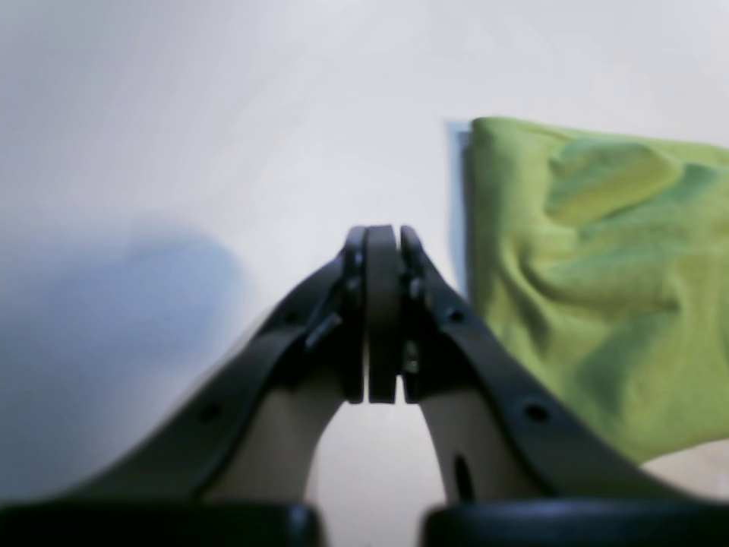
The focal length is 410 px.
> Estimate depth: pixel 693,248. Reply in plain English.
Seen from the camera, pixel 693,248 lies at a depth of 7.3 inches.
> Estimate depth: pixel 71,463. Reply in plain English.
Seen from the camera, pixel 71,463 lies at a depth of 4.9 inches.
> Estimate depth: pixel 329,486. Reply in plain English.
Seen from the camera, pixel 329,486 lies at a depth of 5.7 inches.
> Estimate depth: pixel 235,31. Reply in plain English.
Seen from the camera, pixel 235,31 lies at a depth of 6.3 inches.
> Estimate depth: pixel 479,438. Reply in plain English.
Seen from the camera, pixel 479,438 lies at a depth of 2.7 inches.
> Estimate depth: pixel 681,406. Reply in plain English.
Seen from the camera, pixel 681,406 lies at a depth of 6.9 inches.
